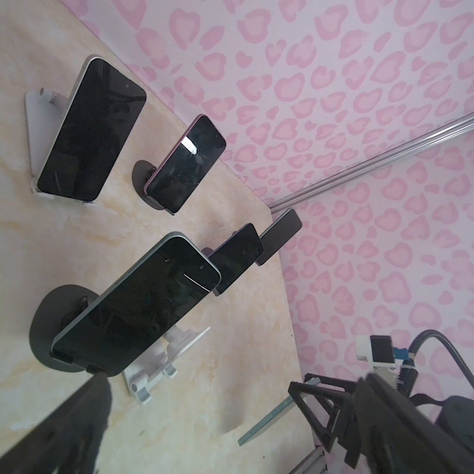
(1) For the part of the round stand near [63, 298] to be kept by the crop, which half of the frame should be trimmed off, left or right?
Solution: Right.
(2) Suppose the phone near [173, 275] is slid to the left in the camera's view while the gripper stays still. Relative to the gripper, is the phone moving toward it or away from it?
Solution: Away from it.
